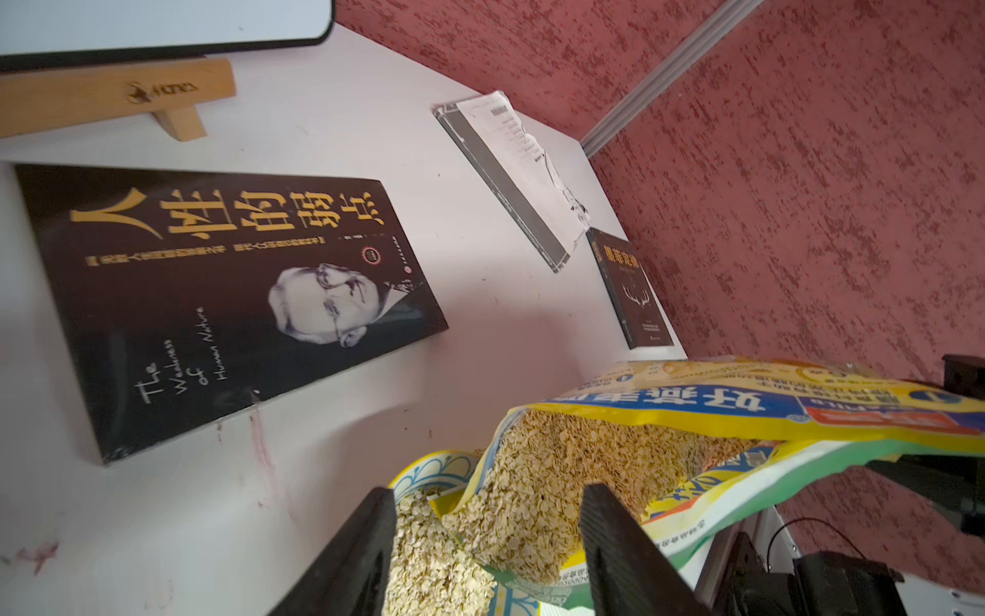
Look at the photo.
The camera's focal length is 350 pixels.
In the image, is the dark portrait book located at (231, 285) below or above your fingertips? above
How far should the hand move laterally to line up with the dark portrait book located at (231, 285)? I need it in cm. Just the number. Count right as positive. -15
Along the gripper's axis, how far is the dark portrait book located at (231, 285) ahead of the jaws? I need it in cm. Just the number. 13
